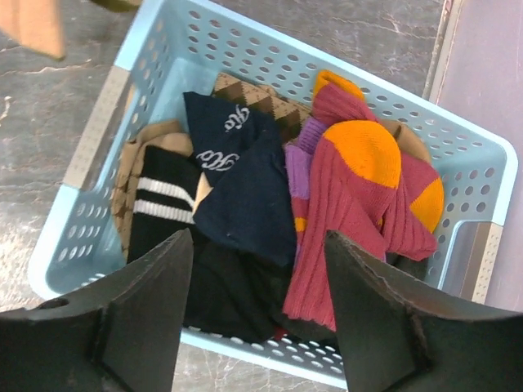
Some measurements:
Operator: how much to nudge the hand left or right for the sock at (x=226, y=124)
I need it in centimeters.
Robot: 2.6 cm left
Operator: In a straight line, how far is the blue basket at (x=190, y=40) from the fingertips, in centimeters?
Robot: 19.5 cm
Operator: How much distance separates the camera from the sock at (x=226, y=124), in centimeters?
Robot: 27.8 cm
